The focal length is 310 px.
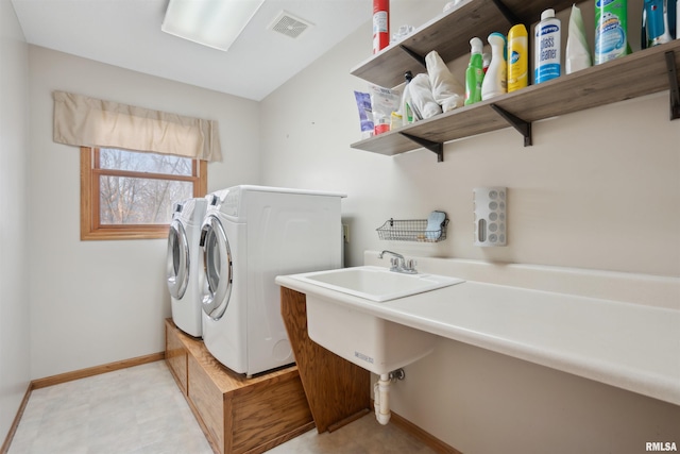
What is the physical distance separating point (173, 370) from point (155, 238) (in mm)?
1159

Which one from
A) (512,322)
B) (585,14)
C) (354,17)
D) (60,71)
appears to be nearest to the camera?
(512,322)

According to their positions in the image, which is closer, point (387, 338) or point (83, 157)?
point (387, 338)

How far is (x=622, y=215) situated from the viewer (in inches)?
43.5

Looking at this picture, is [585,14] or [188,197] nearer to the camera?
[585,14]

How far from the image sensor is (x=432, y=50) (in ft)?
5.04

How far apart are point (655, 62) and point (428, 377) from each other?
1.58m

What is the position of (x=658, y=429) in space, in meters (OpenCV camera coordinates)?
(1.03, 0.66, 1.02)

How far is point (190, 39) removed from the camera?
2191mm

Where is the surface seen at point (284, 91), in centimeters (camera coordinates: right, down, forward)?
(-55, -132, 307)

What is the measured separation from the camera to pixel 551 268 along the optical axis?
48.0 inches

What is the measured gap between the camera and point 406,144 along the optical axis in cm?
170

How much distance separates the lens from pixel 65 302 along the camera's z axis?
2514 millimetres

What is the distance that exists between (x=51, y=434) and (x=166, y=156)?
86.7 inches

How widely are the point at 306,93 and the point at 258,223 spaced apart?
1.55 m

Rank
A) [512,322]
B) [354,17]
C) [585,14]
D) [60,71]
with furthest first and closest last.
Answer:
[60,71]
[354,17]
[585,14]
[512,322]

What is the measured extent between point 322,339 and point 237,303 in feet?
1.72

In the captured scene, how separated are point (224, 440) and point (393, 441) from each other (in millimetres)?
903

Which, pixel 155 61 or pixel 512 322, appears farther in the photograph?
pixel 155 61

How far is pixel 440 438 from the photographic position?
1657 millimetres

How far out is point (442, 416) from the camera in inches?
64.7

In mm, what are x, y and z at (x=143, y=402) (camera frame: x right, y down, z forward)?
(-1375, 1229, 2197)

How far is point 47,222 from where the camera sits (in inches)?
96.3
